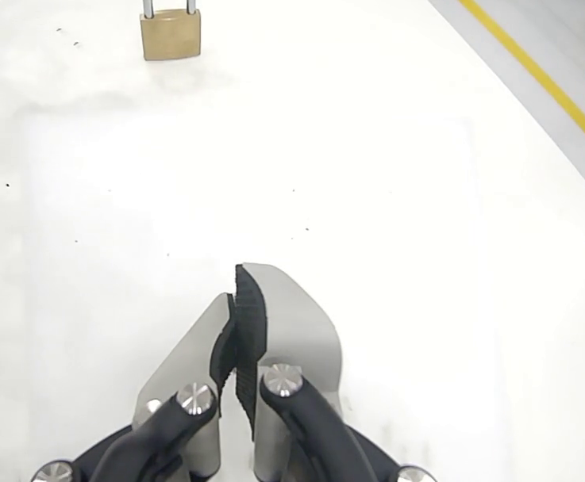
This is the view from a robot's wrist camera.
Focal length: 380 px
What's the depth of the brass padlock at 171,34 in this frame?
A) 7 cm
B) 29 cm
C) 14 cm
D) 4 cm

B

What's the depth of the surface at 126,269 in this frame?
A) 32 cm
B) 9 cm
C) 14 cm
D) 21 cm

D

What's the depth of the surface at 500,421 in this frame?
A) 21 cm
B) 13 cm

A

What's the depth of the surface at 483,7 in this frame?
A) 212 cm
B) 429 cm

A

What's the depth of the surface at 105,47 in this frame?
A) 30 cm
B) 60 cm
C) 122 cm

A

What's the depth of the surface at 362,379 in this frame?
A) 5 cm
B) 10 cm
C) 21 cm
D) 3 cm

C

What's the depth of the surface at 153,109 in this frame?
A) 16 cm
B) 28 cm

B

